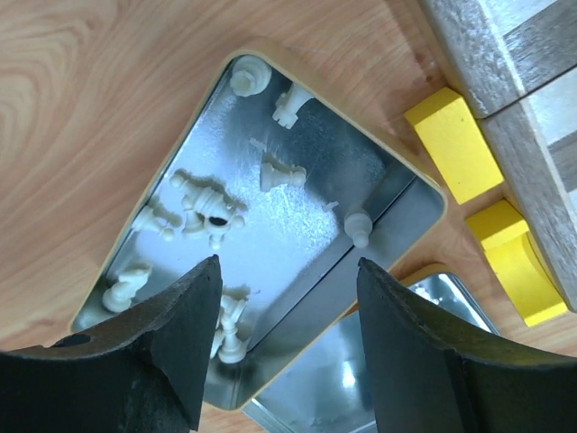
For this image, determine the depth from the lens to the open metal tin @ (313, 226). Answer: Relative to the camera, the open metal tin @ (313, 226) sits at a depth of 233 millimeters.
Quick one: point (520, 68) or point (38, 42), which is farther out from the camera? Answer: Between point (520, 68) and point (38, 42), the one that lies farther from the camera is point (38, 42).
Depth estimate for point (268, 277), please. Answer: The range from the camera to point (268, 277) is 253 millimeters.
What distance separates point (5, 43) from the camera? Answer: Along the camera's viewing axis, point (5, 43) is 194 millimeters out.
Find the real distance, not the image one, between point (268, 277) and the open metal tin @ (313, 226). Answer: distance from point (268, 277) to the open metal tin @ (313, 226) is roughly 48 millimeters
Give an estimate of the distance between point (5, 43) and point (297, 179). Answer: The vector from point (5, 43) to point (297, 179) has a length of 161 millimeters.
